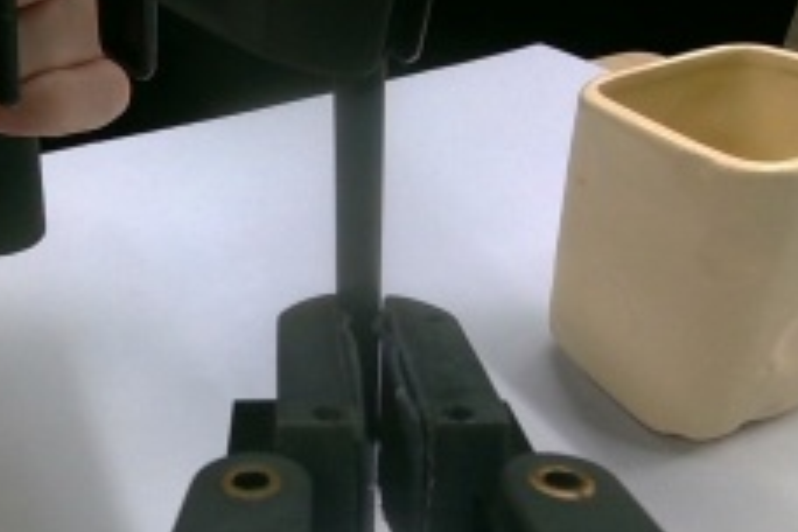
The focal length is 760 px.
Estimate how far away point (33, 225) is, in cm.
18.8
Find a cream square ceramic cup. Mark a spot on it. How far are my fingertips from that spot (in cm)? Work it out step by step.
Where the fingertips would meet: pixel (353, 372), depth ≈ 11.2 cm
Cream square ceramic cup: pixel (740, 211), depth ≈ 20.7 cm
Forward = object depth - fingertip depth = 20.7 - 11.2 = 9.5 cm
Right of the fingertips ≈ 11.4 cm
Down from the fingertips ≈ -3.7 cm
Total distance = √(forward² + right² + down²) = √(9.5² + 11.4² + (-3.7)²) = 15.3 cm
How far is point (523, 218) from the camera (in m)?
0.396
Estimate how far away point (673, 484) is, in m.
0.253
